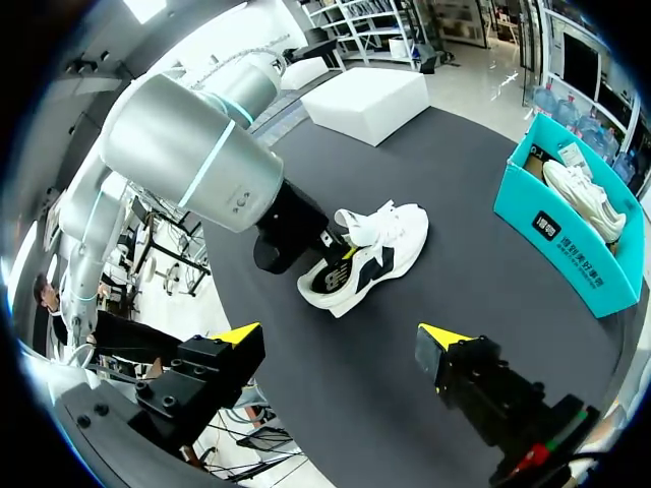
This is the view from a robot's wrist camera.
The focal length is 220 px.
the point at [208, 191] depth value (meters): 0.149
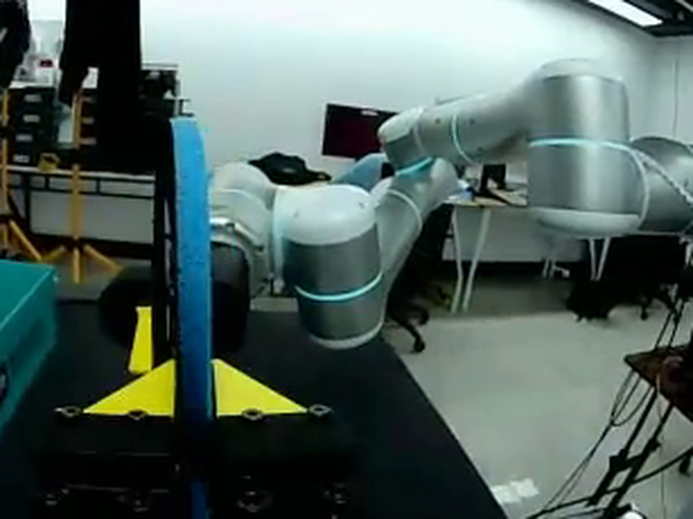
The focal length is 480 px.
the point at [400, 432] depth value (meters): 0.744
